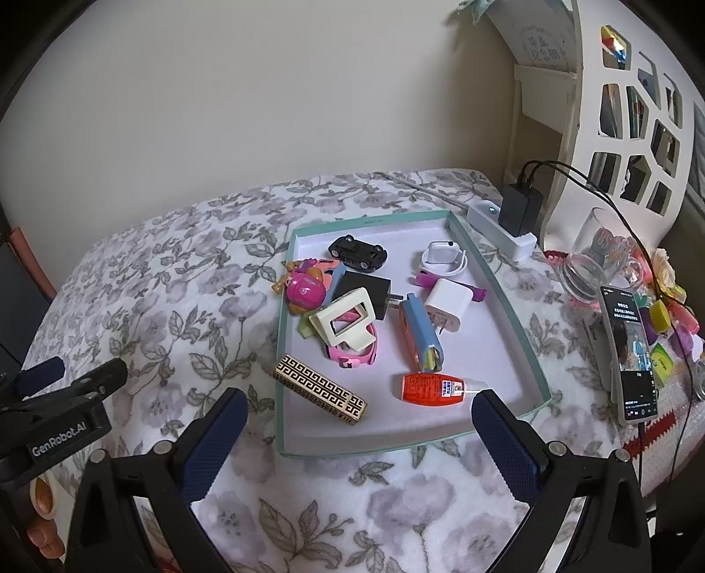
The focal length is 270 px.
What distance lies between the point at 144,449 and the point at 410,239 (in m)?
0.430

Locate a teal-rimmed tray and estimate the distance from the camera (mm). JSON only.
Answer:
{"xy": [502, 300], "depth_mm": 254}

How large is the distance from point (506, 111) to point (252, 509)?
2.529ft

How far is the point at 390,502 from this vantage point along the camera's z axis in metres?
0.171

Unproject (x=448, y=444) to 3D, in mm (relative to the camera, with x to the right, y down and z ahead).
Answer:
(75, 110, 195)

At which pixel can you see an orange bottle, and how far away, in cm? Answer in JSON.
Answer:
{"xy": [430, 388], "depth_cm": 20.8}

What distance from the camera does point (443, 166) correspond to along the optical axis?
1.740 feet

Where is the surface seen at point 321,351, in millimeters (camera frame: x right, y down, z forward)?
(-35, 40, 262)

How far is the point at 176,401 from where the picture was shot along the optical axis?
0.786 feet

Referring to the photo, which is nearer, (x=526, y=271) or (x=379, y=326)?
(x=379, y=326)

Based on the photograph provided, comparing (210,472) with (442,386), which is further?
(442,386)

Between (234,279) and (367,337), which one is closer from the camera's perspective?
(367,337)

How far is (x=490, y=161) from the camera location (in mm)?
509

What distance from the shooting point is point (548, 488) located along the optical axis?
1.79 inches

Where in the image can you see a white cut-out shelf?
[617,110]

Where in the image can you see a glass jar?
(599, 256)

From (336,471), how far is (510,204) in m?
0.357

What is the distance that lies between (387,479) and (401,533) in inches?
1.93

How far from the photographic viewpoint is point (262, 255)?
37.8cm

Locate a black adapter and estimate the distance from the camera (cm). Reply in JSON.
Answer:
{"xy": [518, 212], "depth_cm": 28.4}

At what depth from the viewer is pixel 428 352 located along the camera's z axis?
0.695 feet

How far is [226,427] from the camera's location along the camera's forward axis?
0.084 m

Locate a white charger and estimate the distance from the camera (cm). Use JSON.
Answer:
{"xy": [447, 304], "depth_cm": 25.0}
